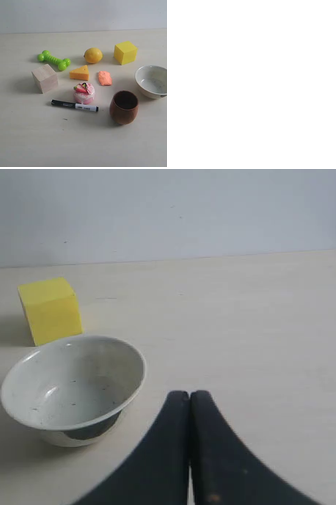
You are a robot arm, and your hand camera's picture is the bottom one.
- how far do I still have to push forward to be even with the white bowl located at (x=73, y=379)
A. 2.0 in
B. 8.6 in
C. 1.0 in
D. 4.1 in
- B
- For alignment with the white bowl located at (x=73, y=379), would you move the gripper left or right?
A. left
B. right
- A
